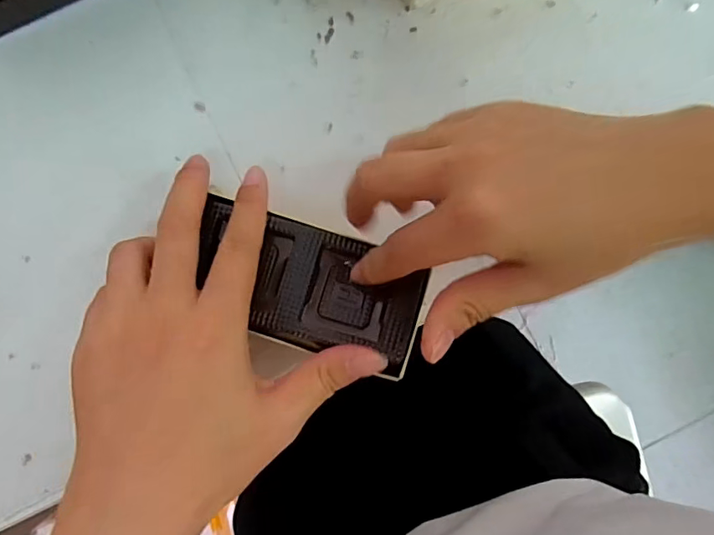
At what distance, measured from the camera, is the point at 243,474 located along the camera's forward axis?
19.4 centimetres

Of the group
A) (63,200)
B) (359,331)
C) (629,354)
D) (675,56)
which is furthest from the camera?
(629,354)

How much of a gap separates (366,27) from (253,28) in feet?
0.203

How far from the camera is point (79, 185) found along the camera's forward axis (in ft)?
0.860

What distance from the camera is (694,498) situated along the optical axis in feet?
3.164

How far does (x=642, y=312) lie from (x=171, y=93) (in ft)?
3.128

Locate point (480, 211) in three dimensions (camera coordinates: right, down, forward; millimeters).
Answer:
(41, -19, 171)

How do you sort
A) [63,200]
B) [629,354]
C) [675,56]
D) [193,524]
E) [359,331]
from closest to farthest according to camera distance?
[193,524], [359,331], [63,200], [675,56], [629,354]

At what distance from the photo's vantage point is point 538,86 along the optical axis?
0.285 meters

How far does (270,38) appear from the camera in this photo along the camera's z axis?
278 millimetres

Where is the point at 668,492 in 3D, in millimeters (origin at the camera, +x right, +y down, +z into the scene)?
(586, 425, 963)

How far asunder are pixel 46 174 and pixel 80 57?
64mm

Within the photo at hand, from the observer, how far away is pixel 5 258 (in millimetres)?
256

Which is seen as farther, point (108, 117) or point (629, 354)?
point (629, 354)

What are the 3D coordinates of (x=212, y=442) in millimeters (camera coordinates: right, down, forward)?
(-54, 66, 191)

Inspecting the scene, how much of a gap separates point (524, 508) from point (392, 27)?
0.305 meters

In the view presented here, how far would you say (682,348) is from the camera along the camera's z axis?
0.997m

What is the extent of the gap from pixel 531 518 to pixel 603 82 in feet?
0.858

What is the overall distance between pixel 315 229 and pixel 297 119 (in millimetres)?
77

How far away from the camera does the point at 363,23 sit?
0.923 ft

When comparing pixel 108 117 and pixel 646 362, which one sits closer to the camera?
pixel 108 117

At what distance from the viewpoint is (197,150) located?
0.876 ft

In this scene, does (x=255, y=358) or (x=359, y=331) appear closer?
(x=359, y=331)
